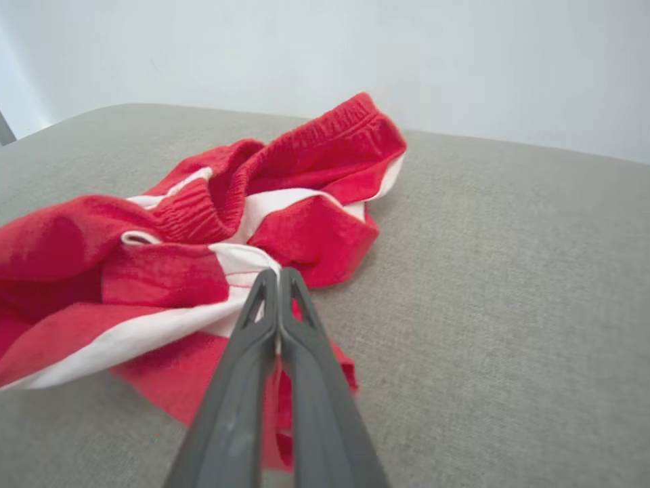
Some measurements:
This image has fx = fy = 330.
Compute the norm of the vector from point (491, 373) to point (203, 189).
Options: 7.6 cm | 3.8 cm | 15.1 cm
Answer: 15.1 cm
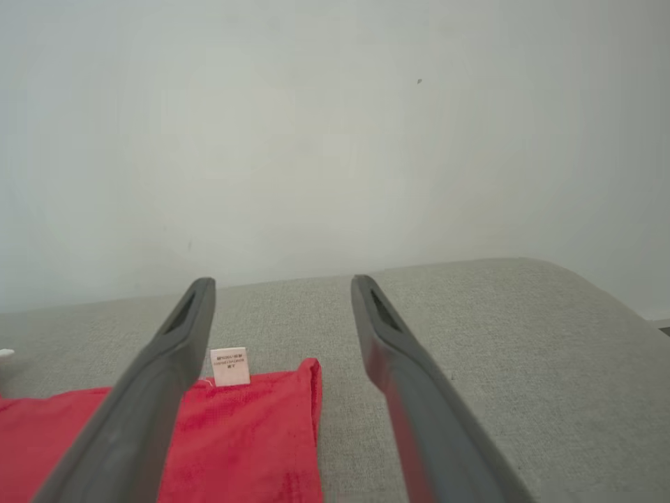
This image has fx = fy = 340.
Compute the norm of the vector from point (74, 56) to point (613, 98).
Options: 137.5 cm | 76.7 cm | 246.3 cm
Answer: 76.7 cm
